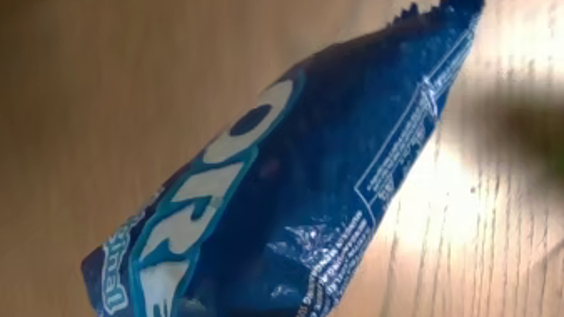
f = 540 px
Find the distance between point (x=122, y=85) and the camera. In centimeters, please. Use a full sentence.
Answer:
From the look of it, point (x=122, y=85) is 28.5 cm from the camera.
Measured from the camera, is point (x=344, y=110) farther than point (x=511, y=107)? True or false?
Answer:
false
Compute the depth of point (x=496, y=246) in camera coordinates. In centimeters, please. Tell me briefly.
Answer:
Point (x=496, y=246) sits 33.7 cm from the camera.
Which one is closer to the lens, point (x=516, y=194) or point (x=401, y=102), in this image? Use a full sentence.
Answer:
The nearer to the camera, of point (x=516, y=194) and point (x=401, y=102), is point (x=401, y=102).
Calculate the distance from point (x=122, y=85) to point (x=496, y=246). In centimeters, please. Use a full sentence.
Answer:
Point (x=496, y=246) lies at a distance from point (x=122, y=85) of about 23.5 cm.
